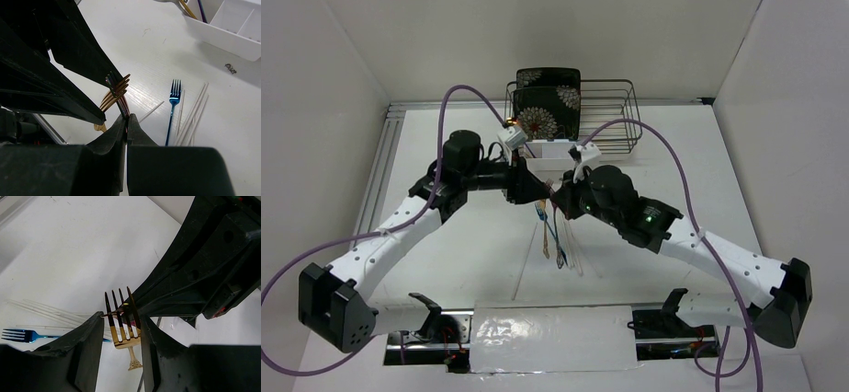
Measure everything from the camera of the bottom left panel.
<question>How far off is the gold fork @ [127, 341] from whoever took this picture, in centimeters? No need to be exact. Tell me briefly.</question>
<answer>Along the camera's viewing axis, the gold fork @ [127, 341] is 15 cm out.</answer>
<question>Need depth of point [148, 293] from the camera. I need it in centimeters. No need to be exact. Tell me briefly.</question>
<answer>The range from the camera to point [148, 293] is 15 cm.</answer>
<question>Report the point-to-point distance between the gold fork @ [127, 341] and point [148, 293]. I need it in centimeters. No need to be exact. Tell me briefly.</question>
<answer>The 3D distance between the gold fork @ [127, 341] and point [148, 293] comes to 5 cm.</answer>
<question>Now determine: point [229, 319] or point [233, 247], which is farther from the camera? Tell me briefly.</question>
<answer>As for point [229, 319] and point [233, 247], the farther away is point [229, 319].</answer>
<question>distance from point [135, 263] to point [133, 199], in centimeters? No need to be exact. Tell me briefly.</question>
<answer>distance from point [135, 263] to point [133, 199] is roughly 26 cm</answer>
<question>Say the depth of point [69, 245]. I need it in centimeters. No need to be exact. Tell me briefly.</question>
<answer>The camera is separated from point [69, 245] by 44 cm.</answer>
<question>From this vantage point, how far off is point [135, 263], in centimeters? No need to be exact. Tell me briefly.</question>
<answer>From the lens, point [135, 263] is about 53 cm away.</answer>
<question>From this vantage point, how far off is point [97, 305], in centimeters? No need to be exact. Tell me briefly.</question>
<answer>Measured from the camera, point [97, 305] is 42 cm away.</answer>
